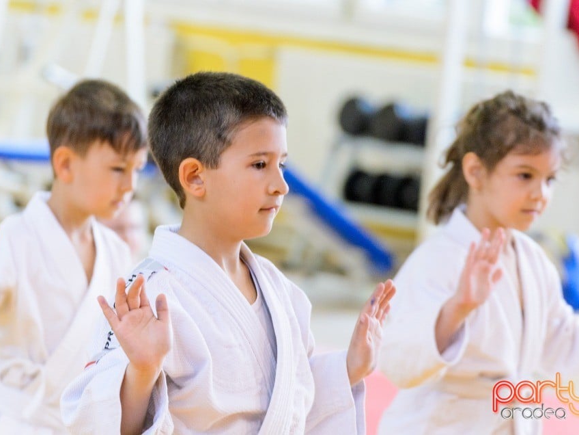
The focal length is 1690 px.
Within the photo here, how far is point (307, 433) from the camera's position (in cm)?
366

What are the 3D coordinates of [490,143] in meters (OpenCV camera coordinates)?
(0.56, -0.20, 4.72)

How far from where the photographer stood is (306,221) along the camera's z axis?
35.5ft

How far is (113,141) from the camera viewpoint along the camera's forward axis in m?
4.64

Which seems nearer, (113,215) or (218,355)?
(218,355)

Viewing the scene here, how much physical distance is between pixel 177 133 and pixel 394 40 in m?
9.94

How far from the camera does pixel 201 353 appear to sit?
312 cm

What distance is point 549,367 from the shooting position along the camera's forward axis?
4894 millimetres

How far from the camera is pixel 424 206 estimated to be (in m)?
10.4

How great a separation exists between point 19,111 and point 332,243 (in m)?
2.39

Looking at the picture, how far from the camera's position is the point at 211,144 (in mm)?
3289

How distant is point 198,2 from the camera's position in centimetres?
1438

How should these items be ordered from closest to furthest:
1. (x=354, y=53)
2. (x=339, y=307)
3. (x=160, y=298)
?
(x=160, y=298), (x=339, y=307), (x=354, y=53)

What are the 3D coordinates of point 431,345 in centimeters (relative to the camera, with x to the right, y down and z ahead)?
(34, 31, 411)

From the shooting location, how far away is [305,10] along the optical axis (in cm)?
1371

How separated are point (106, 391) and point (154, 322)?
6.0 inches

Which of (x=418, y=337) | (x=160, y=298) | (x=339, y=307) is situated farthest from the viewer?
(x=339, y=307)

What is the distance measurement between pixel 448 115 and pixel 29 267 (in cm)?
561

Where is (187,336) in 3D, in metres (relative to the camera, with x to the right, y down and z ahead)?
(-0.19, 0.22, 3.11)

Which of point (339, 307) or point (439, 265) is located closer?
point (439, 265)

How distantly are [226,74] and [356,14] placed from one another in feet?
32.9

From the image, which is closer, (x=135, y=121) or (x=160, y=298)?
(x=160, y=298)

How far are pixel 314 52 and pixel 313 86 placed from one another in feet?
0.94
